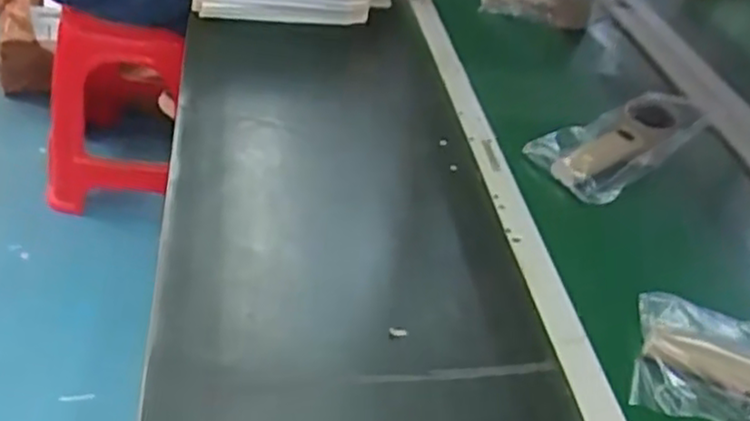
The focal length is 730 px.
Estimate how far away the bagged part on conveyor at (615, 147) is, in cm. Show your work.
Endpoints: (553, 177), (702, 115)
Actual size ≈ 17.3 cm
Apparent size = √((702 − 553)² + (177 − 115)²) = 161 px
Depth = focal length × actual size / apparent size = 730 × 17.3 / 161 = 78.4 cm
